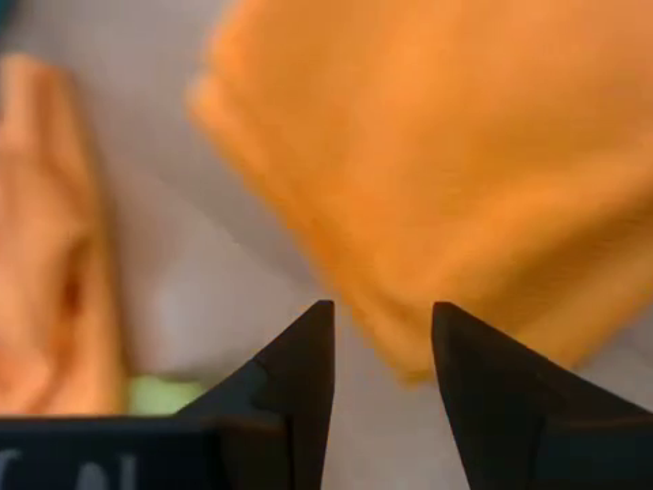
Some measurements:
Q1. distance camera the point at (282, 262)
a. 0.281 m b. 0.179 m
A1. b

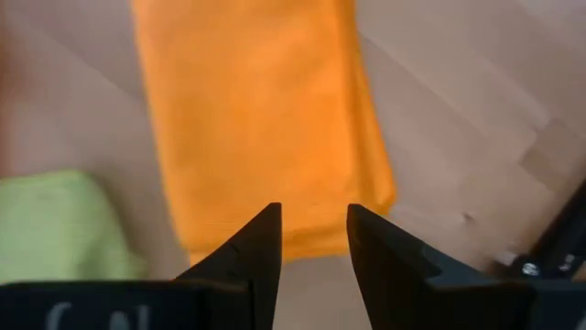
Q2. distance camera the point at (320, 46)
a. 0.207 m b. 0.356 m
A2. a

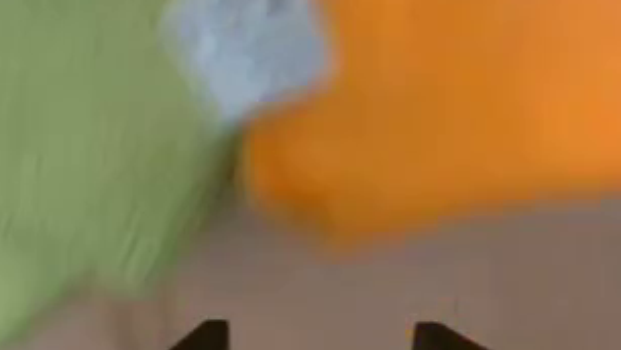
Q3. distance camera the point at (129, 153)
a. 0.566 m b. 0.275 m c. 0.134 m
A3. c

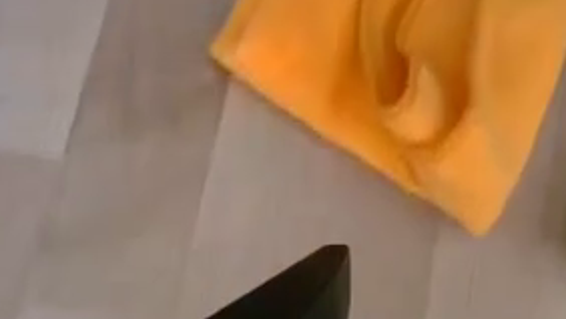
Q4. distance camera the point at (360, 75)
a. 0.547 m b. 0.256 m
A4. b

